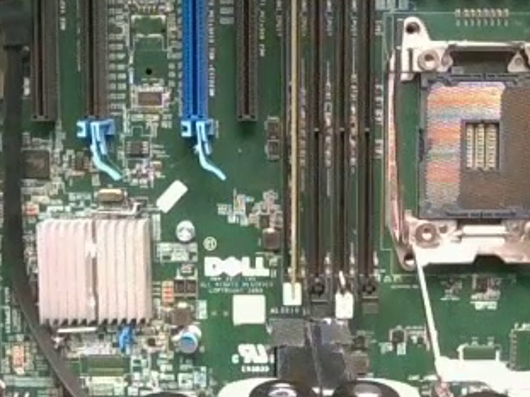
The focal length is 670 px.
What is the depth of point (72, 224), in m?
0.269
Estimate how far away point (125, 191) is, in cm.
27.7
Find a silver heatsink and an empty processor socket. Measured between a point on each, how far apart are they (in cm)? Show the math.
Silver heatsink: at (92, 270), depth ≈ 27.2 cm
Empty processor socket: at (481, 138), depth ≈ 27.4 cm
Gap across the image ≈ 16.7 cm
Depth gap = 27.4 - 27.2 = 0.2 cm
Straight-line distance = sqrt(gap across the image^2 + depth gap^2) = sqrt(16.7^2 + 0.2^2) = 16.7 cm
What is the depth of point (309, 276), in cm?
27.3
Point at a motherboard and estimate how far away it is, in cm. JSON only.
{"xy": [241, 215], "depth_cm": 27.8}
